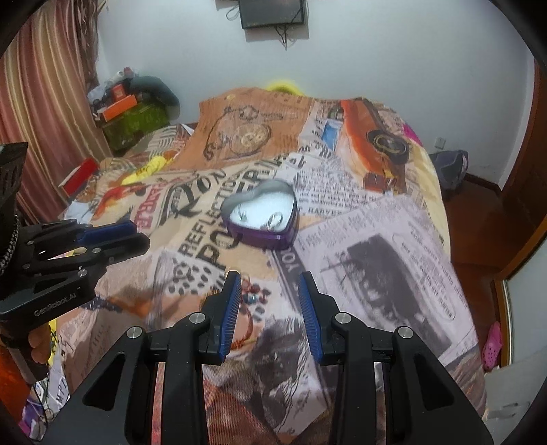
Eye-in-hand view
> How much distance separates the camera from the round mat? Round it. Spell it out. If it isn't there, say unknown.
unknown
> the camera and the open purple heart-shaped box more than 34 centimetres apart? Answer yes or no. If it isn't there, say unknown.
no
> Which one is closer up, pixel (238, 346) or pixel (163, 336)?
pixel (163, 336)
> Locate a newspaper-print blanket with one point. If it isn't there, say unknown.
(376, 239)
